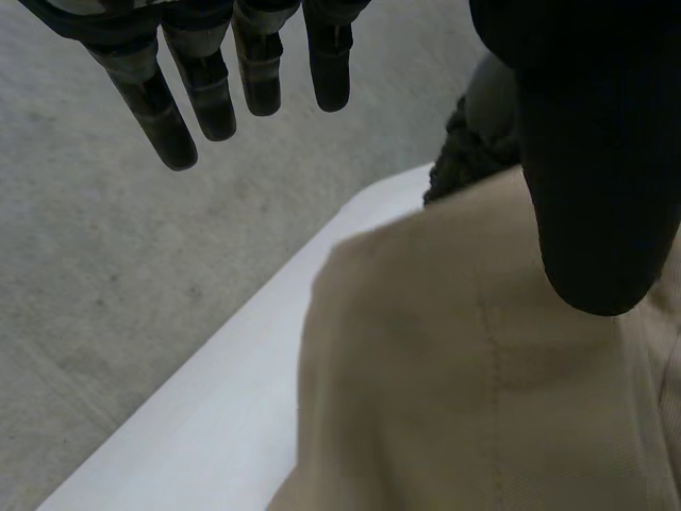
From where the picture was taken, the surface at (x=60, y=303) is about 565 mm away.
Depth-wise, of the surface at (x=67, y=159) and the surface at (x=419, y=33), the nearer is the surface at (x=67, y=159).
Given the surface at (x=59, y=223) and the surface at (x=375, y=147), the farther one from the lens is the surface at (x=375, y=147).
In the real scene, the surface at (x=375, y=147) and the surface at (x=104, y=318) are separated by 671 mm, point to point.
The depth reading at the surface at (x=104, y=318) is 596 mm.
